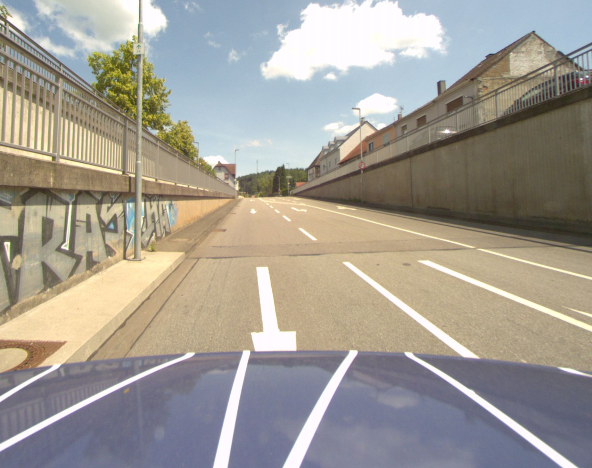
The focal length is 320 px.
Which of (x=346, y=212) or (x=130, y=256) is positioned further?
(x=346, y=212)

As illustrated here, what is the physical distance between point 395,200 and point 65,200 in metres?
21.6

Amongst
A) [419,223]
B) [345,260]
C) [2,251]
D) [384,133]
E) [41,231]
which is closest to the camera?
[2,251]

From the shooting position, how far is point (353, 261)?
7.62 m

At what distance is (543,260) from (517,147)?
7031mm

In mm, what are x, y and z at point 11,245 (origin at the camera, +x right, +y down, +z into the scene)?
(-3159, 143, 3099)

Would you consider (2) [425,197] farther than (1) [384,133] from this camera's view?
No

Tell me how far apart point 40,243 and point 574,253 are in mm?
10712

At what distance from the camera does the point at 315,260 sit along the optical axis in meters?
7.83

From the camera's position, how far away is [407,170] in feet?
68.9

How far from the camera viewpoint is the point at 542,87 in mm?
11872

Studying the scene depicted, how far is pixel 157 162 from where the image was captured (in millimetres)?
8469

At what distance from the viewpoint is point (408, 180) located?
2108 centimetres

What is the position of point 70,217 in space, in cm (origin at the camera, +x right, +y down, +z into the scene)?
(-333, -22, 418)

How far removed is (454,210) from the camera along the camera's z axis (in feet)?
55.4

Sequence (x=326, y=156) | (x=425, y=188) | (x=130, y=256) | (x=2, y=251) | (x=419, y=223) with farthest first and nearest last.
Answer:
1. (x=326, y=156)
2. (x=425, y=188)
3. (x=419, y=223)
4. (x=130, y=256)
5. (x=2, y=251)

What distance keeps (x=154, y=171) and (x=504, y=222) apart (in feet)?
42.6

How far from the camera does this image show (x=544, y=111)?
1158 centimetres

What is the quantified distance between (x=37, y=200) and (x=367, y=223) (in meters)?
13.2

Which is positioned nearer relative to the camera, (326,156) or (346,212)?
(346,212)

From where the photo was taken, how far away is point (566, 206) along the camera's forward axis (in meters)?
11.4

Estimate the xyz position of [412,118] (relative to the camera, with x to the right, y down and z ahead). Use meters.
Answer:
(12.07, -12.46, 34.92)

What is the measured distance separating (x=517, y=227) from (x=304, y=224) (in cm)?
771
